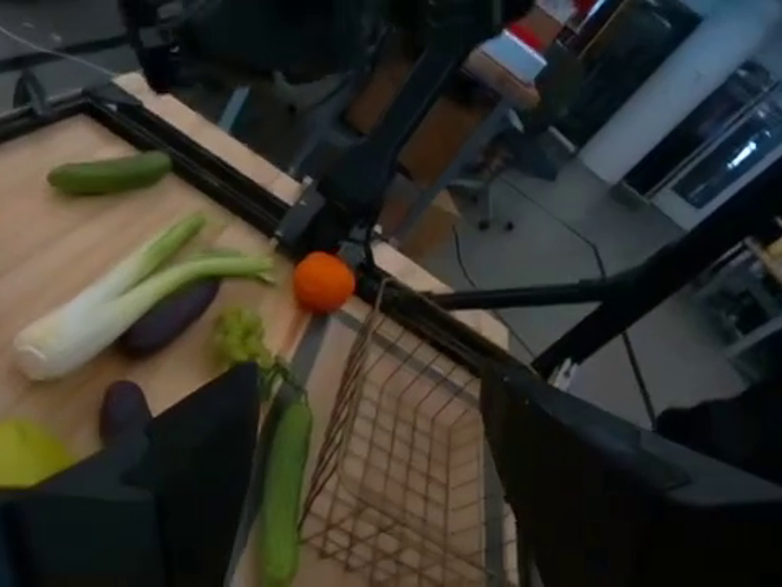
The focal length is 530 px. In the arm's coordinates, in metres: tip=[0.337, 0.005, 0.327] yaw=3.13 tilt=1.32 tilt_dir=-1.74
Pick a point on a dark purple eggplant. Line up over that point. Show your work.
Dark purple eggplant: pixel (160, 325)
Spot straight below the gripper: below the picture
Error right in the picture ~ -0.021 m
Error up in the picture ~ 0.305 m
Picture right, in the arm's axes = (cos(yaw), sin(yaw)) = (cos(3.13), sin(3.13)) = (-1.000, 0.012)
Picture up, in the arm's axes = (-sin(yaw), cos(yaw)) = (-0.012, -1.000)
Move = error right * picture right + error up * picture up = -0.021 * (-1.000, 0.012) + 0.305 * (-0.012, -1.000) = (0.017, -0.305) m
New position = tip + move = (0.337, 0.005) + (0.017, -0.305) = (0.354, -0.300) m
Distance to move = sqrt(0.017**2 + (-0.305)**2) = 0.305 m
Lined up before moving (within 0.02 m)? 0.305 >= 0.02, so no
